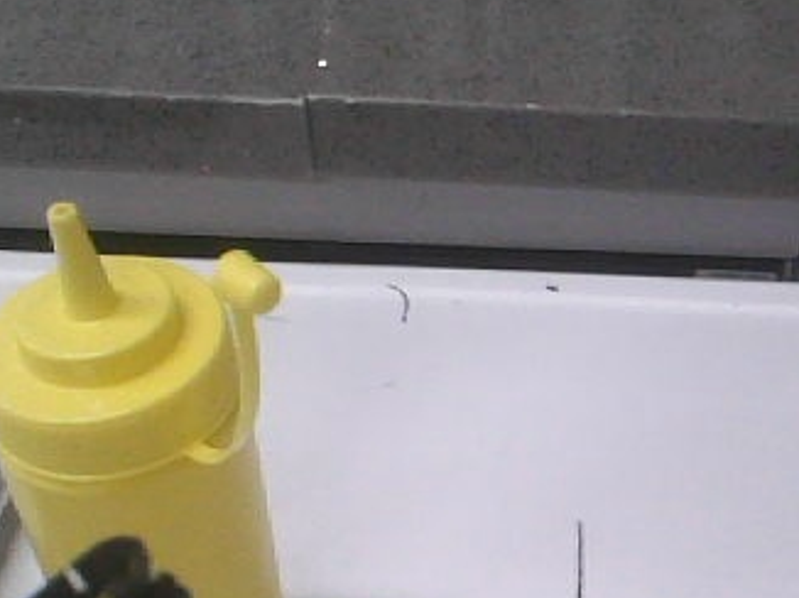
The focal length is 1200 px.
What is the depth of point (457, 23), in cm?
55.6
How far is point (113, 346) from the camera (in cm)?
27.6
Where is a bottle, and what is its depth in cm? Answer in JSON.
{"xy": [140, 474], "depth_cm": 28.5}
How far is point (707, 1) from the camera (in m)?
0.58
